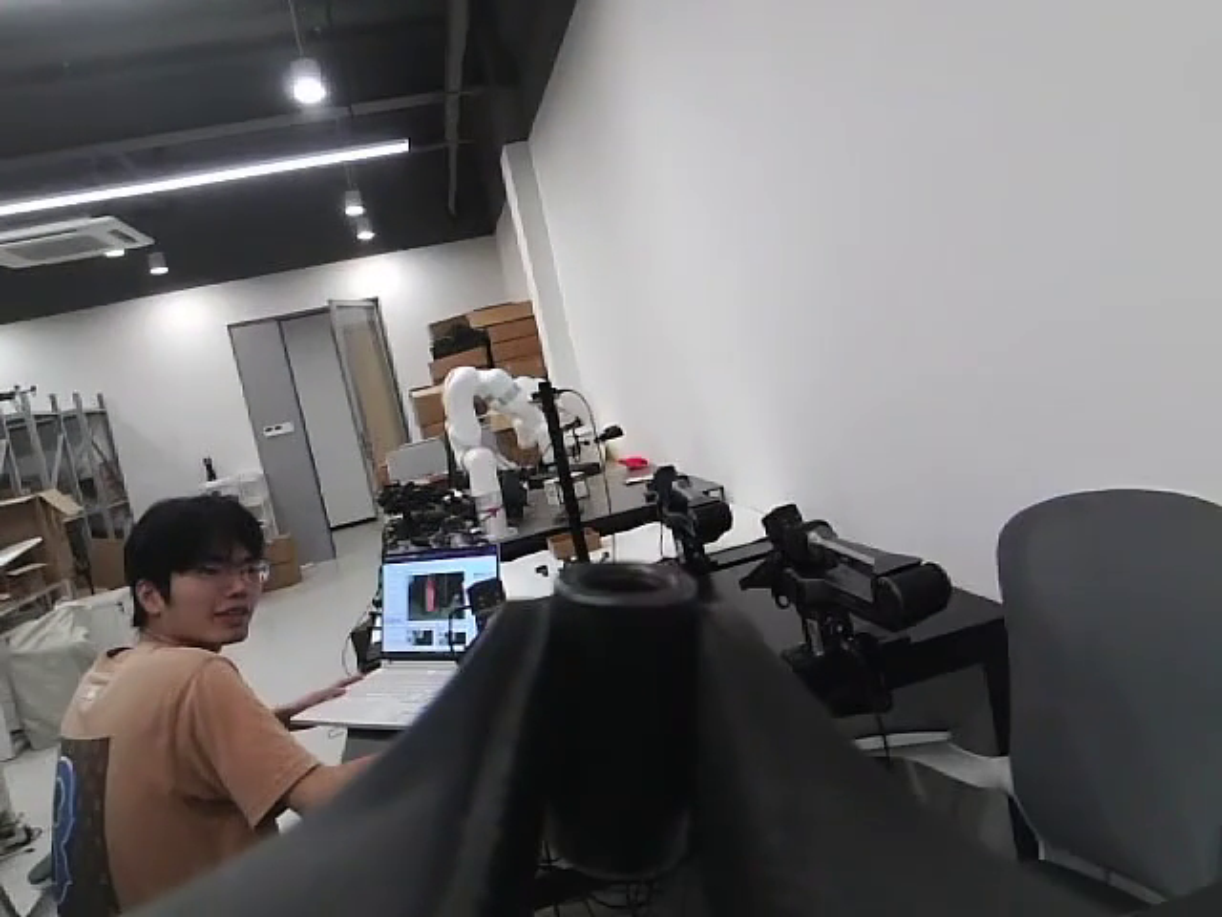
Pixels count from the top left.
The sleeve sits 1.42 metres from the camera.
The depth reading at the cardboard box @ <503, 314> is 6.14 metres.
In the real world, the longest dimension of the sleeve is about 0.23 metres.
